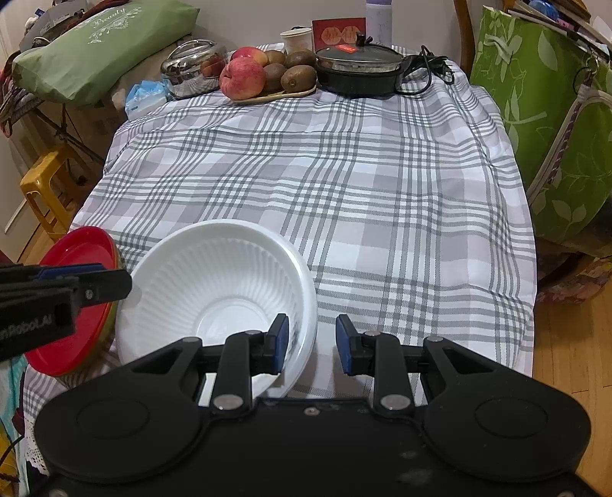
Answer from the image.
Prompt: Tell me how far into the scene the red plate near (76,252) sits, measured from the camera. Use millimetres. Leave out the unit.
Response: 284

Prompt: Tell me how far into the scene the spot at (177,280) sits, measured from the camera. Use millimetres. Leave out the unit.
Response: 179

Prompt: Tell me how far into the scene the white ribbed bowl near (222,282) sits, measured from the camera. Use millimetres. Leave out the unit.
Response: 192

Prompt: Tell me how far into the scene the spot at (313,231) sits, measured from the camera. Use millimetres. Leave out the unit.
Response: 272

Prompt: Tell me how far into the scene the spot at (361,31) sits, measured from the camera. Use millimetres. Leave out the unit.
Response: 581

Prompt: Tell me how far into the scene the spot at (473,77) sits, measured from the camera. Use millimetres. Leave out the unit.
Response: 500

